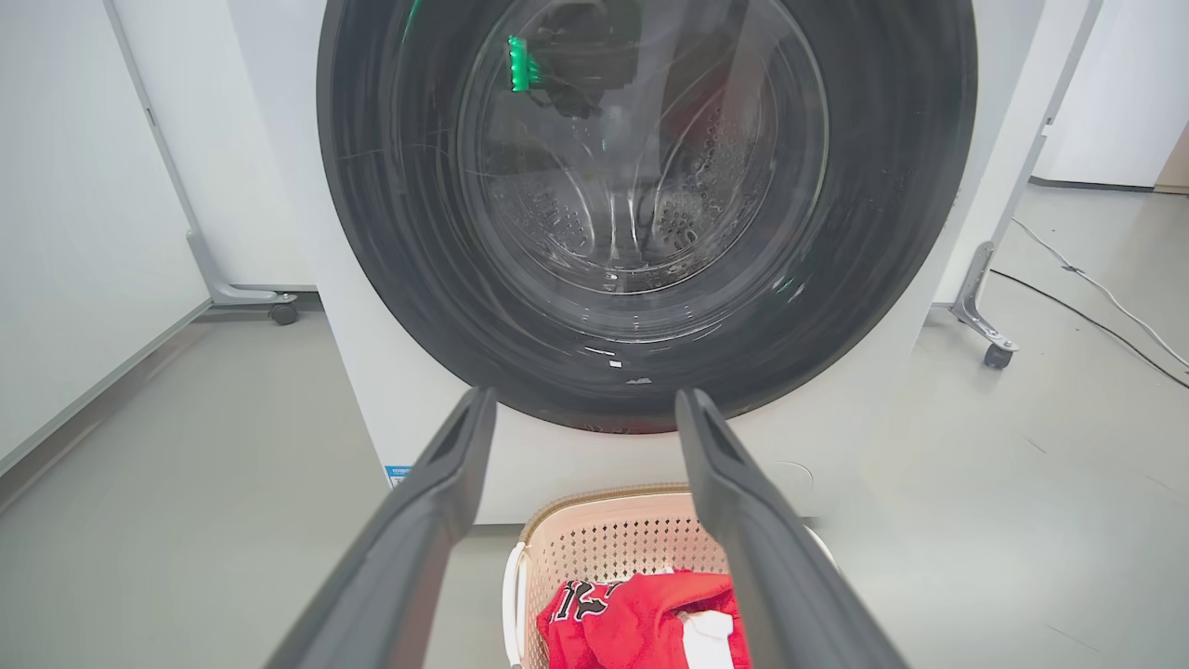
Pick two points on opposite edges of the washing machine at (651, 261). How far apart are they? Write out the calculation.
Physical size: about 55.7 cm
Endpoints: (310, 261), (945, 261)
Size in pixels = 945 - 310 = 635 px
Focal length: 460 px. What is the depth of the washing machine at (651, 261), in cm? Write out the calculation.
Distance = focal length * physical size / size in pixels = 460 * 55.7 / 635 = 40.3 cm
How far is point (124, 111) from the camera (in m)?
0.70
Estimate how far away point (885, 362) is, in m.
0.46
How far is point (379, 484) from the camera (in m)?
0.65
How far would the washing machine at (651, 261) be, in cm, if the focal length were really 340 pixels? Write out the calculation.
Distance = focal length * physical size / size in pixels = 340 * 55.7 / 635 = 29.8 cm
